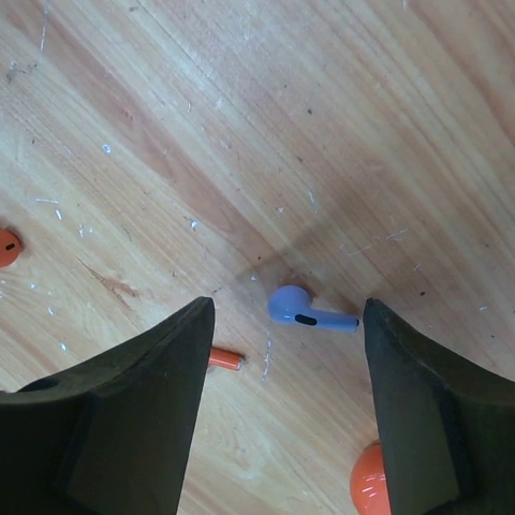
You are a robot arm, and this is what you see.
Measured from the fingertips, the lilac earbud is 0.5 centimetres away.
